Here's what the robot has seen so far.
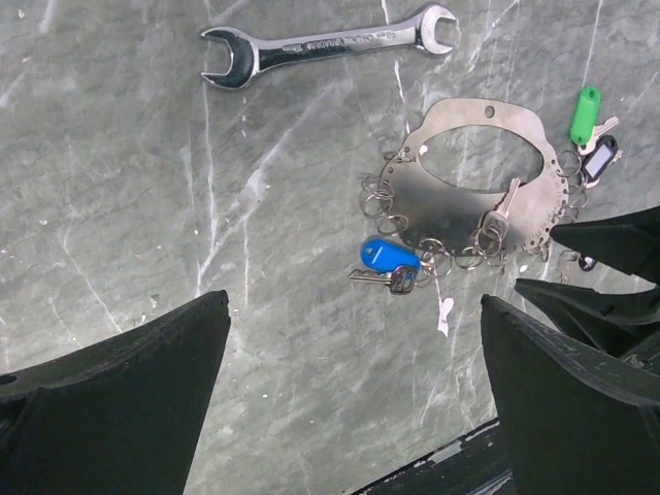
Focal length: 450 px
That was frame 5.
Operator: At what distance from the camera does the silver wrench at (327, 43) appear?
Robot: around 28.1 cm
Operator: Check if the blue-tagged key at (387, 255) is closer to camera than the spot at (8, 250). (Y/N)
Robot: N
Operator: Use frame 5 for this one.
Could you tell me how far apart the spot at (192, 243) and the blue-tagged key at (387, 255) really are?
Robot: around 13.2 cm
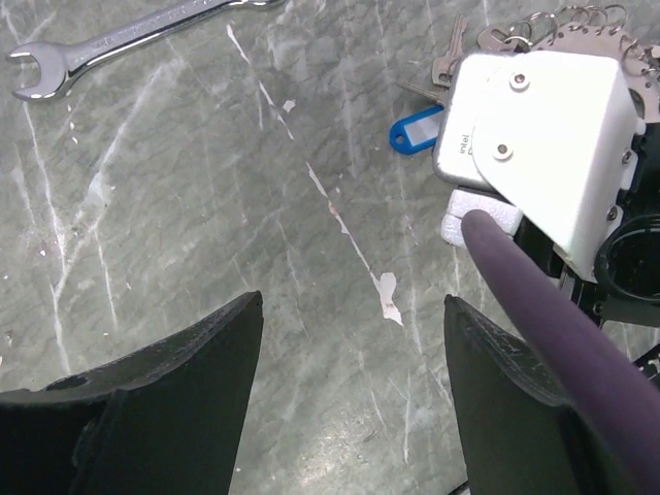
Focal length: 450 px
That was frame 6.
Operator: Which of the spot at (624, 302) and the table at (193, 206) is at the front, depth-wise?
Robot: the spot at (624, 302)
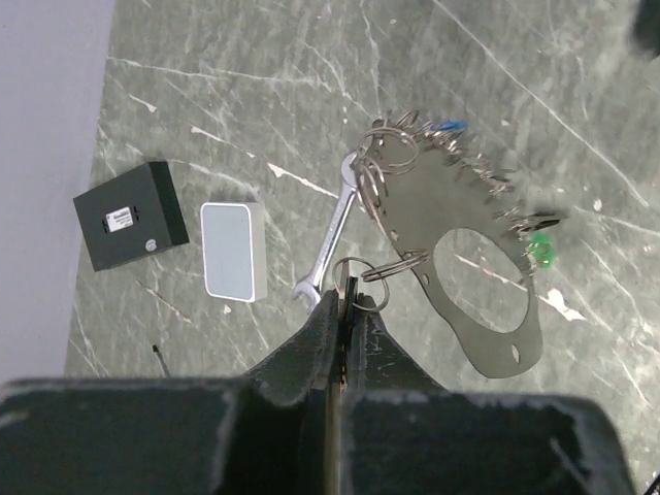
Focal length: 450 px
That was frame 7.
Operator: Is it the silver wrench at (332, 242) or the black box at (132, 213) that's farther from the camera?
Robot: the black box
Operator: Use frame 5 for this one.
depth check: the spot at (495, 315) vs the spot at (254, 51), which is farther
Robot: the spot at (254, 51)
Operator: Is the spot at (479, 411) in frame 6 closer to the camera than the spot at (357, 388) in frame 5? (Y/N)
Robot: Y
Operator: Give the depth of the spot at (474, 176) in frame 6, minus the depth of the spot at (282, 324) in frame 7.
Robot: -36.7 cm
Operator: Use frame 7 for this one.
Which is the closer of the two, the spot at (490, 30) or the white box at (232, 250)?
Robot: the spot at (490, 30)
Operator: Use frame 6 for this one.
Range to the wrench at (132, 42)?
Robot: around 27.8 cm
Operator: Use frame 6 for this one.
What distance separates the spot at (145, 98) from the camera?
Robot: around 27.7 cm
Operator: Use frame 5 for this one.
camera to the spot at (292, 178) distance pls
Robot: around 29.4 cm
